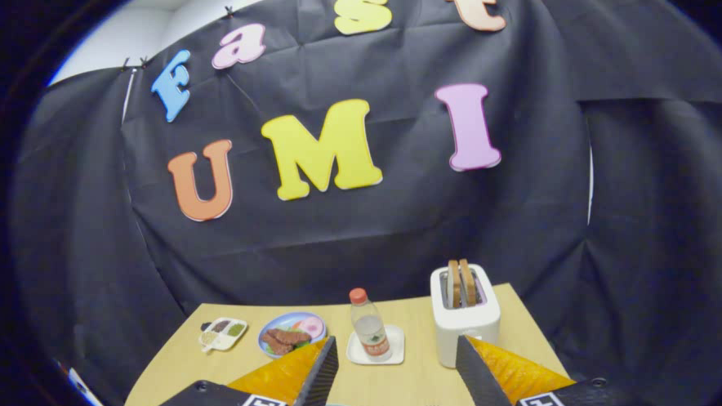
Operator: Point to a small white sectioned dish.
Robot: column 222, row 332
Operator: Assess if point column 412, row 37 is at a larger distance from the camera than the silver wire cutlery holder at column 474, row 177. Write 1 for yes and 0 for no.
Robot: Silver wire cutlery holder not visible.
Operator: Point to a pale wooden table.
Robot: column 398, row 385
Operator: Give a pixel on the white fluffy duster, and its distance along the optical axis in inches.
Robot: White fluffy duster not found.
Operator: Given point column 582, row 261 and the small white square tray at column 395, row 349, return the one farther from the camera.
Robot: Point column 582, row 261.
Operator: Depth estimate for the white toaster, please.
Robot: Approx. 15.3 inches.
